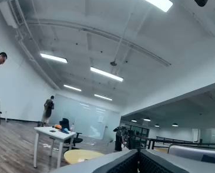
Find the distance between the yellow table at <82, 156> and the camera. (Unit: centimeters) approx. 95.6cm
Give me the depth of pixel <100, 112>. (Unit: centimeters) approx. 709.1cm
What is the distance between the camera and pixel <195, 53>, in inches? approx. 59.9in
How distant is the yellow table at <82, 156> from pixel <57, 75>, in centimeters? approx. 643.7cm
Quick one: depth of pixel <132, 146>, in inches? approx. 62.6in
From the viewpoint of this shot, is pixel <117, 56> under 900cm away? yes
